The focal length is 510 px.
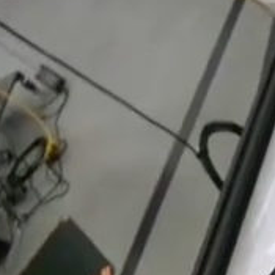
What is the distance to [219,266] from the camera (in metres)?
0.391

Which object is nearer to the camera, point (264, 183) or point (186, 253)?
point (264, 183)

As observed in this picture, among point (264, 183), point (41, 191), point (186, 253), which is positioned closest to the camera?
point (264, 183)

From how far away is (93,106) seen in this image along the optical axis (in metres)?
2.499

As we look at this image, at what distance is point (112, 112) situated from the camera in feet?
7.695

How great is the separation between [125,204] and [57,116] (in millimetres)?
886

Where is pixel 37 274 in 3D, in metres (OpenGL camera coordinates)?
(-0.365, -0.522, -2.089)

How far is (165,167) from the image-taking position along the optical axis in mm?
1885

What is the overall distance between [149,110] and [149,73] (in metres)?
0.240

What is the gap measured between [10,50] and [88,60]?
791 mm

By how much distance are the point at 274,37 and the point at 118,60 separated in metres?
2.105

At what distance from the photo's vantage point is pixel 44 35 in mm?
3364

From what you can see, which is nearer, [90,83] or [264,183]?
[264,183]

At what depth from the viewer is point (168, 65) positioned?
223.7 centimetres

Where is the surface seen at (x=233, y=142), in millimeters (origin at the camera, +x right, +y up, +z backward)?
(285, -13, -1526)

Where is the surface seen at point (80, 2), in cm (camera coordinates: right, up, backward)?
(-30.7, 79.7, -327.9)

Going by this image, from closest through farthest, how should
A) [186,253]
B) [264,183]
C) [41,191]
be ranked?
[264,183]
[186,253]
[41,191]

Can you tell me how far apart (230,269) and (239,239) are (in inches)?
0.99

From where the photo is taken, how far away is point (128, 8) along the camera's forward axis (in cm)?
280.7

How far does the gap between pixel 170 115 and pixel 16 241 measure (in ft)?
2.792

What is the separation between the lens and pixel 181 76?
2.126 m

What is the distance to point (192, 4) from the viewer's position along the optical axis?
238.2 cm
